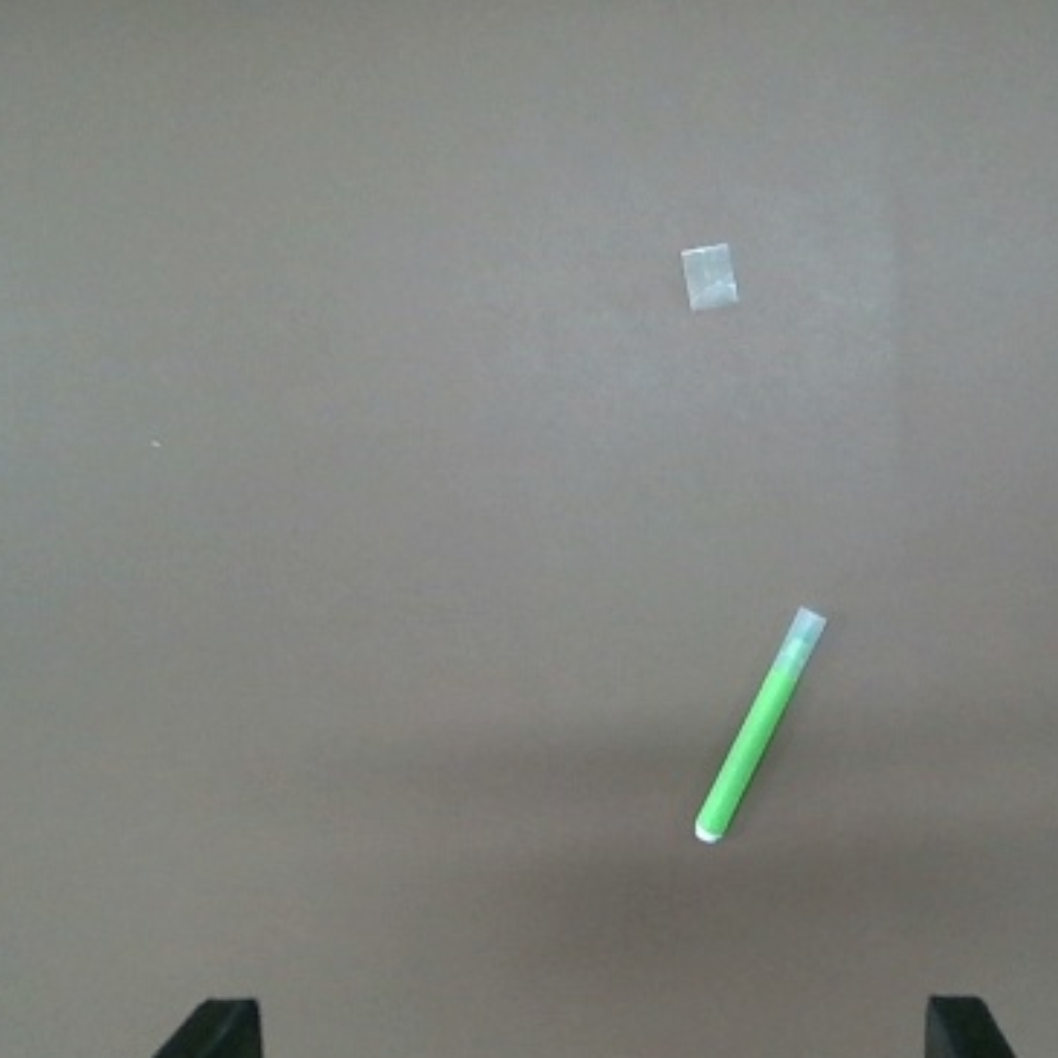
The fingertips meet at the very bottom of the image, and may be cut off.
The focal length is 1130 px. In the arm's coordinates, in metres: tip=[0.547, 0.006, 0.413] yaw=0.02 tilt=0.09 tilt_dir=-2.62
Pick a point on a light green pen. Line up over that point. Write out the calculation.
Light green pen: pixel (778, 688)
Where the gripper would land: (709, 614)
Gap right in the picture ≈ 0.035 m
Gap up in the picture ≈ -0.037 m
Picture right, in the arm's axes = (cos(yaw), sin(yaw)) = (cos(0.02), sin(0.02)) = (1.000, 0.020)
Picture up, in the arm's axes = (-sin(yaw), cos(yaw)) = (-0.020, 1.000)
Move = gap right * picture right + gap up * picture up = 0.035 * (1.000, 0.020) + (-0.037) * (-0.020, 1.000) = (0.036, -0.036) m
Target = tip + move = (0.547, 0.006) + (0.036, -0.036) = (0.583, -0.030) m
Length of the move = sqrt(0.036^2 + (-0.036)^2) = 0.051 m
Lined up before moving (within 0.02 m)? 0.051 >= 0.02, so no
